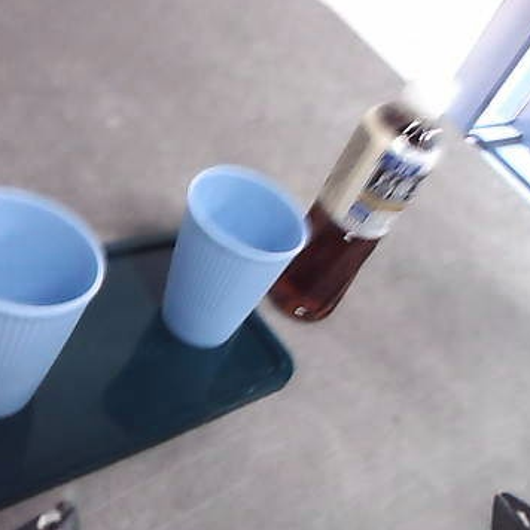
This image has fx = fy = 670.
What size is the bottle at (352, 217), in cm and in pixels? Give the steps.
True size ≈ 20.1 cm
Opposite edges: (296, 315), (423, 97)
Size in pixels = √((423 - 296)² + (315 - 97)²) = 252 px
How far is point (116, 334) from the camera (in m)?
0.48
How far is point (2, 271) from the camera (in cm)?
38.3
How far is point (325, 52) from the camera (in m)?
0.98
